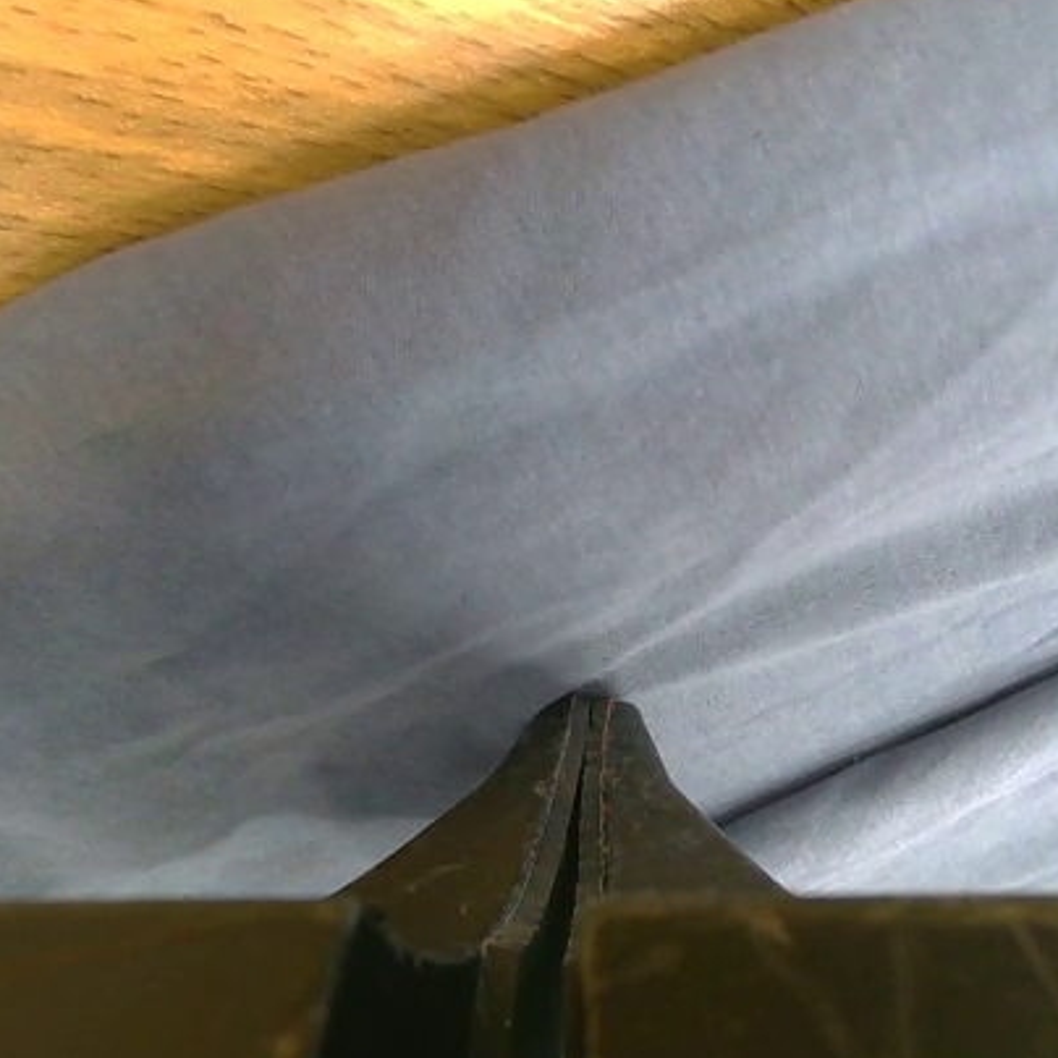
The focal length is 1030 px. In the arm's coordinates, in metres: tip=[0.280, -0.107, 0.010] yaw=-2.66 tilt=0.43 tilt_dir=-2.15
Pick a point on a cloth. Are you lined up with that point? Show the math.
Cloth: pixel (928, 394)
Where the gripper would land: (578, 692)
Offset right in the image ≈ 0.046 m
Offset up in the image ≈ 0.045 m
Image right, in the arm's axes = (cos(yaw), sin(yaw)) = (cos(-2.66), sin(-2.66)) = (-0.886, -0.463)
Image up, in the arm's axes = (-sin(yaw), cos(yaw)) = (0.463, -0.886)
Move = offset right × image right + offset up × image up = 0.046 × (-0.886, -0.463) + 0.045 × (0.463, -0.886) = (-0.020, -0.061) m
Goal = tip + move = (0.280, -0.107) + (-0.020, -0.061) = (0.260, -0.168) m
Distance to move = √((-0.020)² + (-0.061)²) = 0.064 m
Lined up (within 0.02 m)? 0.064 ≥ 0.02, so no
